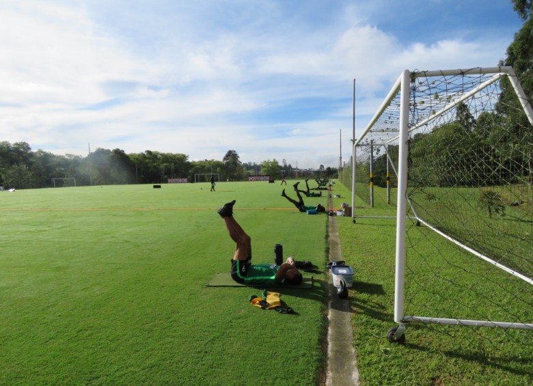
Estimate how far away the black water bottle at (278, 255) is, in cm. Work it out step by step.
Endpoints: (278, 243), (278, 265)
Actual span ≈ 37.0 cm
Apparent span = 265 − 243 = 22 px
Focal length ≈ 300 px
Distance = focal length × actual span ÷ apparent span = 300 × 37.0 ÷ 22 = 504.5 cm
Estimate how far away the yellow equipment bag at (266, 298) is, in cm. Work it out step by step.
Endpoints: (249, 299), (281, 300)
Actual span ≈ 39.4 cm
Apparent span = √((281 − 249)² + (300 − 299)²) = 32 px
Distance = focal length × actual span ÷ apparent span = 300 × 39.4 ÷ 32 = 369.4 cm
